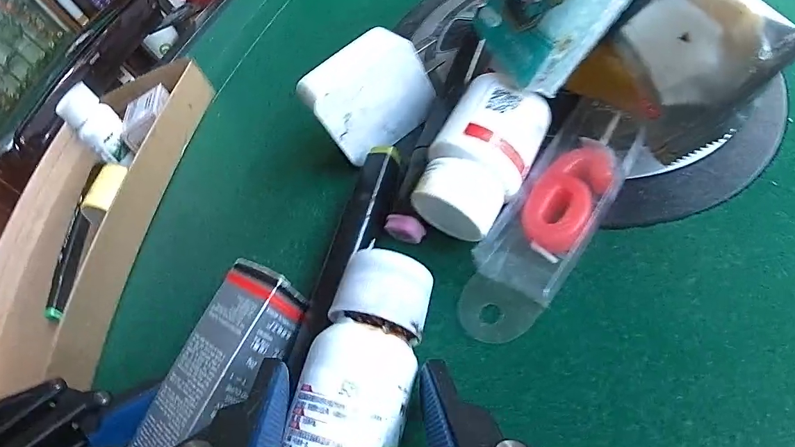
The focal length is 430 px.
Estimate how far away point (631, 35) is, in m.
0.10
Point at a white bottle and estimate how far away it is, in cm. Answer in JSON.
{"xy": [348, 410], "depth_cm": 10.5}
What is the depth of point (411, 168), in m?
0.16
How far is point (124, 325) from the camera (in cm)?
22.6
